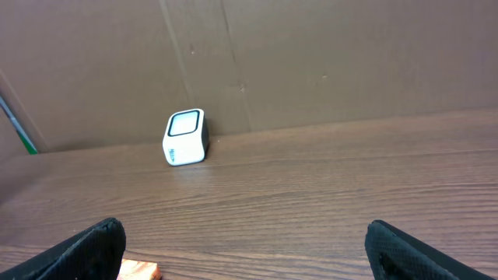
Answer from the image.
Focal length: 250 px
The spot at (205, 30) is 26 centimetres above the table.
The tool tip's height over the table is 19 centimetres.
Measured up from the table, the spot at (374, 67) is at 12 centimetres.
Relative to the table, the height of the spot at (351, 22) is 21 centimetres.
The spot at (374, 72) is 10 centimetres above the table.
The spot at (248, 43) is 21 centimetres above the table.
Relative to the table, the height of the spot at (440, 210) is 0 centimetres.
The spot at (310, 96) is 7 centimetres above the table.
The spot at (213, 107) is 8 centimetres above the table.
